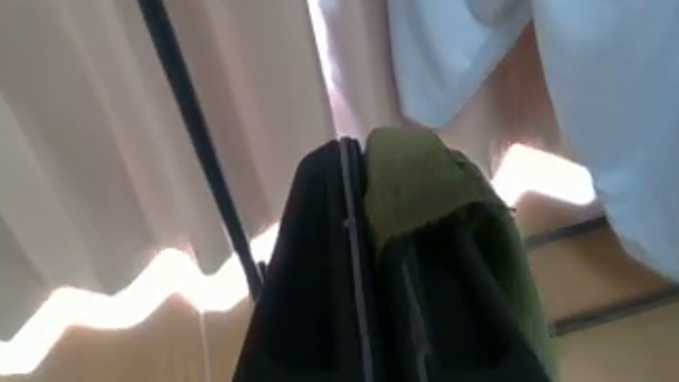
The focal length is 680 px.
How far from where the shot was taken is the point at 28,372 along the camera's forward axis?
1093 mm

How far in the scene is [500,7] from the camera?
759 millimetres

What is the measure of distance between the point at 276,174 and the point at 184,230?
17.0 cm

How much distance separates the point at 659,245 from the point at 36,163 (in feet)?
2.48

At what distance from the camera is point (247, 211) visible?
1.06m

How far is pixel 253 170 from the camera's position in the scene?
3.335 feet

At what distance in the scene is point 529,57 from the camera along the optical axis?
3.131 ft

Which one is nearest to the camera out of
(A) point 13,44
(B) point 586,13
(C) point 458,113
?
(B) point 586,13

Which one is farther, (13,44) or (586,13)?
(13,44)

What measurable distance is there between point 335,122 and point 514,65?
0.27 metres

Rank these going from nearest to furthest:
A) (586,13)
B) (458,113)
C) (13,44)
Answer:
1. (586,13)
2. (13,44)
3. (458,113)

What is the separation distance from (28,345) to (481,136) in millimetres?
817

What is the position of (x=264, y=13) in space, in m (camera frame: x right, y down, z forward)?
(-0.093, -0.219, 0.830)

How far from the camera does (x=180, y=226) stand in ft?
3.42

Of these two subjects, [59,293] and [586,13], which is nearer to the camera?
[586,13]

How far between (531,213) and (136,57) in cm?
67.4

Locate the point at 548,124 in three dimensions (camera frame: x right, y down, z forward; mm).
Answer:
(315, -103, 1044)

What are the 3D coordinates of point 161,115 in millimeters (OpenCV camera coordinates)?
(-235, -101, 888)

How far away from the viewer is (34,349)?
1117mm

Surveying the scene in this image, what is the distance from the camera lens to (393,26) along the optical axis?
880 mm

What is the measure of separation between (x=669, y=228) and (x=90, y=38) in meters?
0.69

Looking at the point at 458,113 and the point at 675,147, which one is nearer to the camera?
the point at 675,147

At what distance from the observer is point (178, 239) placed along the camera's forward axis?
1.07 metres
